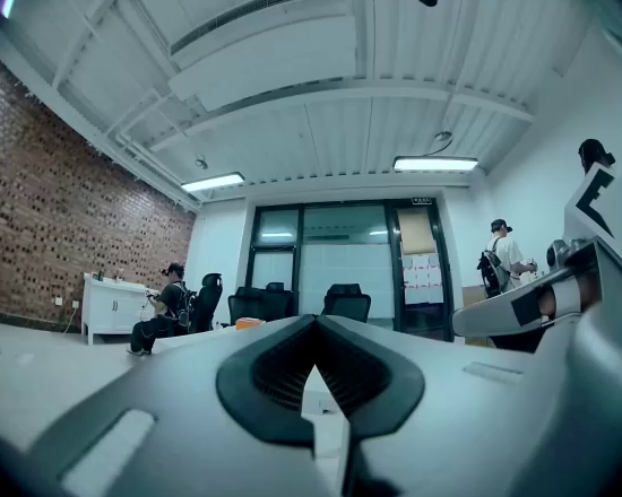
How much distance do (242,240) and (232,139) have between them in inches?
63.67

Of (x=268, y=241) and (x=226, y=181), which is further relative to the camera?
(x=268, y=241)

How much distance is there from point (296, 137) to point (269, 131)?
35.6 centimetres

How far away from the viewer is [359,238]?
2807 millimetres

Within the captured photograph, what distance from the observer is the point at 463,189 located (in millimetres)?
2271

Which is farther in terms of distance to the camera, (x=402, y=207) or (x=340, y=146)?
(x=402, y=207)

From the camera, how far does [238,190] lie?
302.1 cm

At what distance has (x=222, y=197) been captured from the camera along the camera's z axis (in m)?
3.072

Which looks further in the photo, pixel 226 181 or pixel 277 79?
pixel 226 181

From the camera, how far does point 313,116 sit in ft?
5.301

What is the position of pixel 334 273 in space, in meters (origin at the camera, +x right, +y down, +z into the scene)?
(0.375, 0.416, 2.736)

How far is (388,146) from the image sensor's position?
195.4cm

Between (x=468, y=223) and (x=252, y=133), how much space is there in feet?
11.467

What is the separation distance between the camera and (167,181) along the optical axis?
2.375m

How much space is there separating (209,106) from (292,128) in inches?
38.87

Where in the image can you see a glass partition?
(344, 272)

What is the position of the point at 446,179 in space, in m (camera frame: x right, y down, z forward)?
(2.315, -1.150, 2.294)

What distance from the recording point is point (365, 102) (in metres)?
1.378
